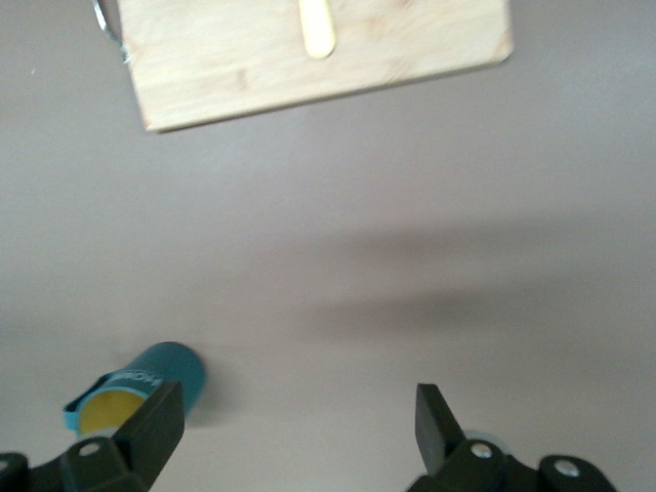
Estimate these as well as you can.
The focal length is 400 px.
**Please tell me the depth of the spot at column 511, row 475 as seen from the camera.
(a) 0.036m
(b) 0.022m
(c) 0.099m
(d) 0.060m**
(c) 0.099m

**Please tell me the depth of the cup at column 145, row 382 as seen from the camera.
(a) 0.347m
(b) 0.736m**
(a) 0.347m

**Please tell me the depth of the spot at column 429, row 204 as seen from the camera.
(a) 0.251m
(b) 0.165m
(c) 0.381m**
(c) 0.381m

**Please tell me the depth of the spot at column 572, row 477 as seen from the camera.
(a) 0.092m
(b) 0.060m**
(a) 0.092m

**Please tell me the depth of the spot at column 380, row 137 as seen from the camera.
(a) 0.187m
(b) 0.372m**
(b) 0.372m

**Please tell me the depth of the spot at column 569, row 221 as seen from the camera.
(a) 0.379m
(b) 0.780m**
(a) 0.379m

